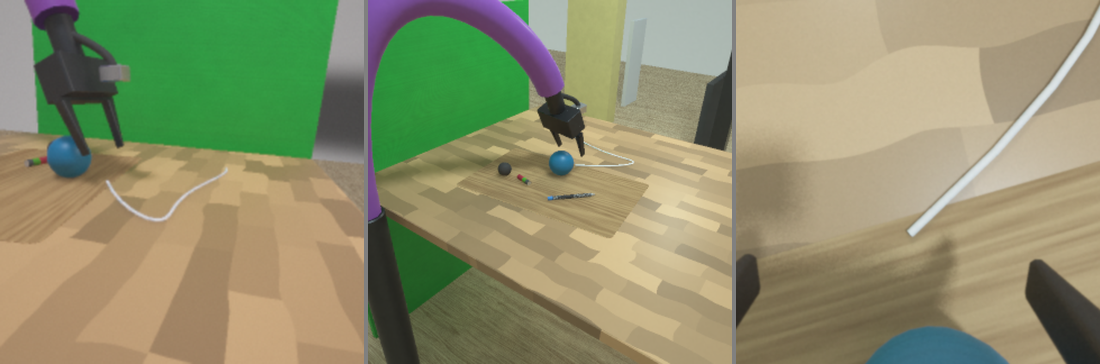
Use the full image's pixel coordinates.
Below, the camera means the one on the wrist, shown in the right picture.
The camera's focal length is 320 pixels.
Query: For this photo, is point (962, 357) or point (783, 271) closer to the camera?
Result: point (962, 357)
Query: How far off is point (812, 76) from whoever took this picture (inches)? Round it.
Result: 7 inches
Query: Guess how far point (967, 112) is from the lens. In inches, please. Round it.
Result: 7 inches
